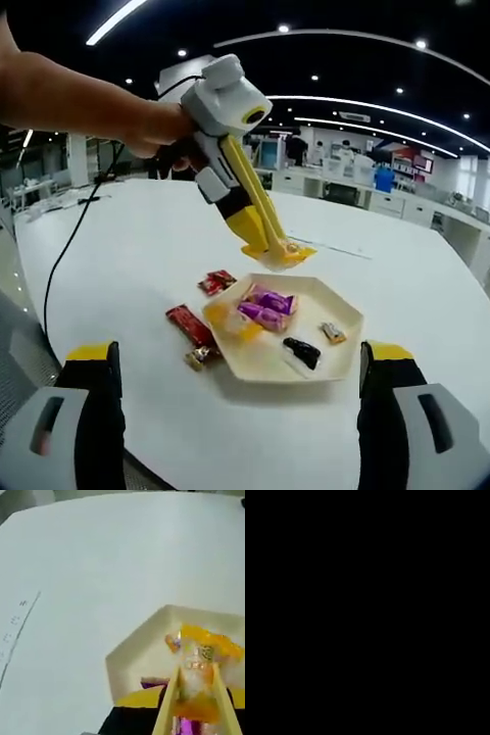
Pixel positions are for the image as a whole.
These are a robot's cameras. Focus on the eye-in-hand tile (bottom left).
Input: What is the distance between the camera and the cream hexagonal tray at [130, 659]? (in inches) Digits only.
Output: 10.7
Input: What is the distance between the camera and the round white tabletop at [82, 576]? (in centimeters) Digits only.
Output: 41.3
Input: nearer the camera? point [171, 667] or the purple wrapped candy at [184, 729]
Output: purple wrapped candy at [184, 729]
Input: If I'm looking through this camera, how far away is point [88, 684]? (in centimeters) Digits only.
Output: 28.0
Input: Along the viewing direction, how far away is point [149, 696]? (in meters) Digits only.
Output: 0.095
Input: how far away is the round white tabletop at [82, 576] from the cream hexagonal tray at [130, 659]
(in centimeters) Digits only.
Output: 21.8
